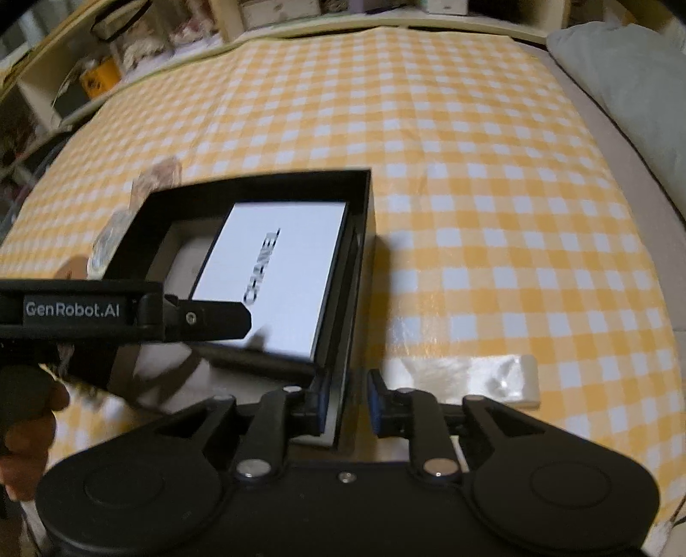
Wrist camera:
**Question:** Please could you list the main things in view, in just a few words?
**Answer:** Black box, white Chanel box, checked cloth, small whitish packet, grey cushion, shelves, grippers, part of a hand

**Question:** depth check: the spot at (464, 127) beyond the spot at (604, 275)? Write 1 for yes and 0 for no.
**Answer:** 1

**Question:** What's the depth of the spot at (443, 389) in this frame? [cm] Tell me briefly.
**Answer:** Somewhere near 19 centimeters.

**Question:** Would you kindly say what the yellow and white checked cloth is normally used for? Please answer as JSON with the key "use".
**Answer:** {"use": "covering a table or other surface"}

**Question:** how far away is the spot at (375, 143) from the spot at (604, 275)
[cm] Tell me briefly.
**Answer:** Estimated: 26 centimeters.

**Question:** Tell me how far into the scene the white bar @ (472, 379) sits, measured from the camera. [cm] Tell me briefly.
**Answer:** Looks like 19 centimeters.

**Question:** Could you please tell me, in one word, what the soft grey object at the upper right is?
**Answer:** Cushion

